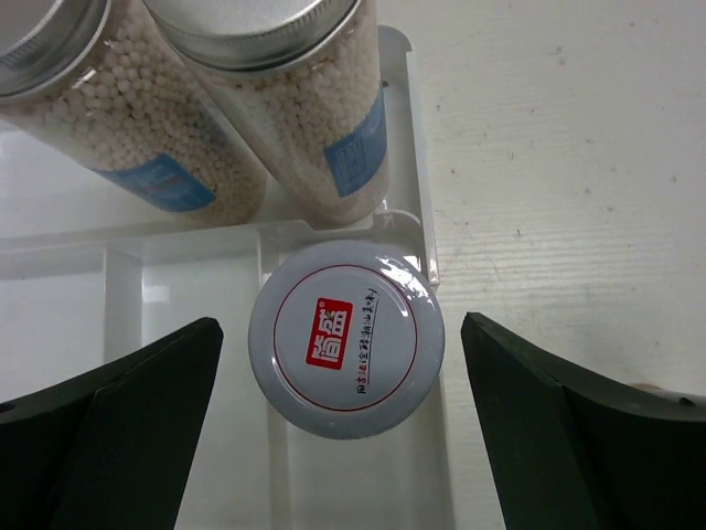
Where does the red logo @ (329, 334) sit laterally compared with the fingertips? left: 0.003 meters
